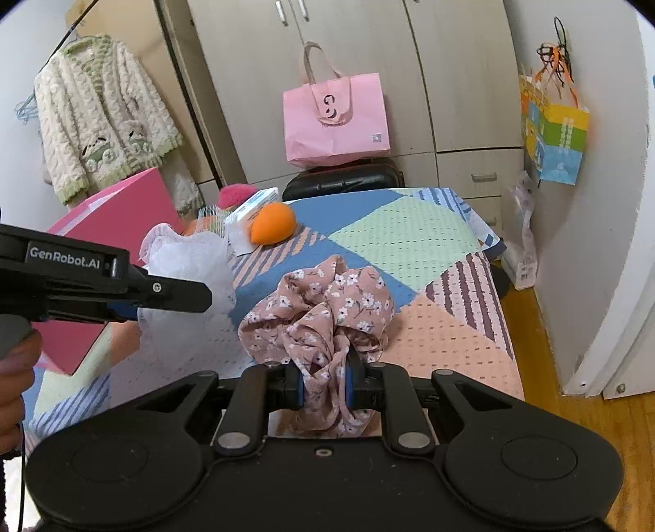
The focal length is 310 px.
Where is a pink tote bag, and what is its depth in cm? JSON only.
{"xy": [335, 120], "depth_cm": 81.1}
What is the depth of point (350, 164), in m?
0.894
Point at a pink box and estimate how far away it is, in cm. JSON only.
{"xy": [117, 217], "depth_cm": 30.0}
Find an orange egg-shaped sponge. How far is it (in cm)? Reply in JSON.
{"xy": [274, 224], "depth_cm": 29.8}
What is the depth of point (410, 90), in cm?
80.9
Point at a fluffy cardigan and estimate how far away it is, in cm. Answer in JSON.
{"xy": [107, 126], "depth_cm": 78.3}
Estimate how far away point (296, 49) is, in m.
0.772
